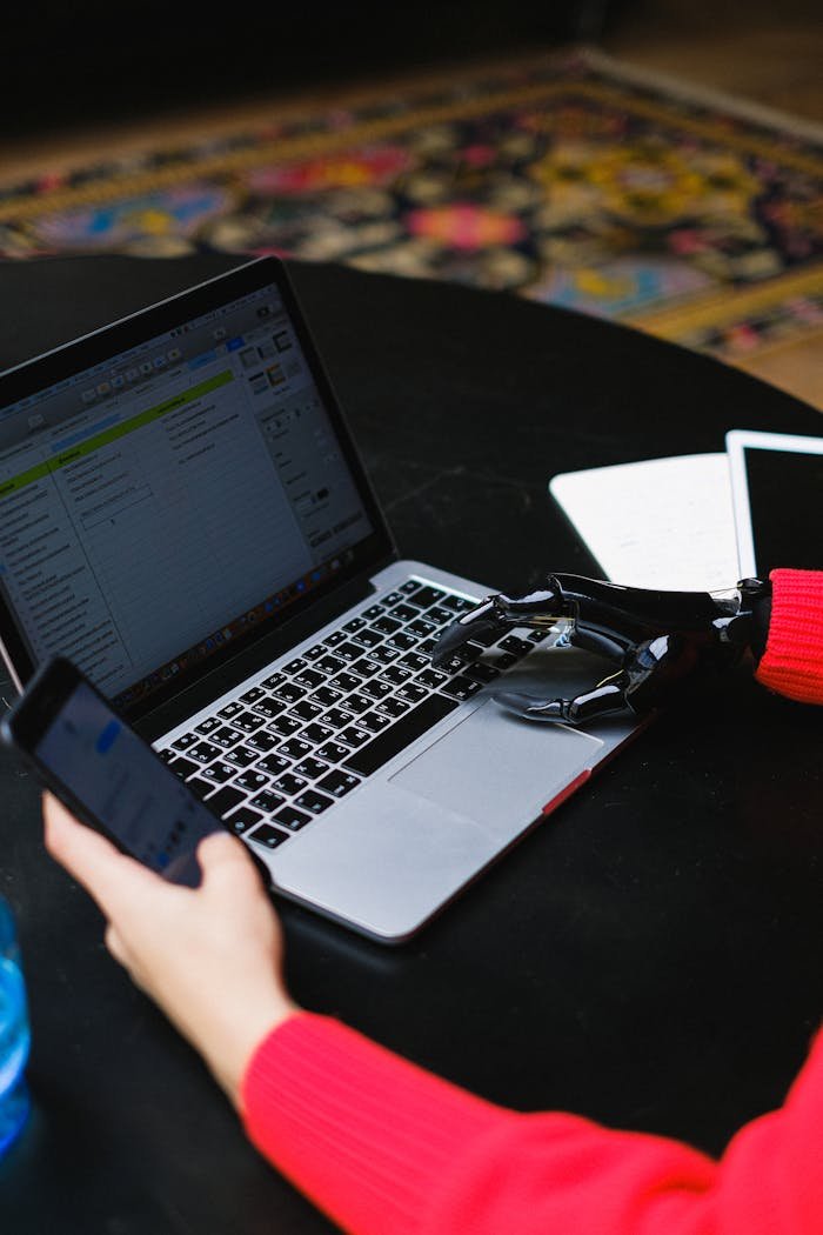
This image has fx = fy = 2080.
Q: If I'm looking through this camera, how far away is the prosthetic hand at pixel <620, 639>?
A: 1231 mm
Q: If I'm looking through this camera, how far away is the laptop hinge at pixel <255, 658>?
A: 1268 mm
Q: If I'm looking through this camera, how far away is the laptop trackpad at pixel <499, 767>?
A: 1174 mm
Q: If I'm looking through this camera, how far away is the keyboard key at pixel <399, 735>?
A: 1196 mm
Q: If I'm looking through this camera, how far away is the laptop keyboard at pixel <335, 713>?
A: 1214 mm
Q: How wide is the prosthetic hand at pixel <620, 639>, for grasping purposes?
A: 77 mm
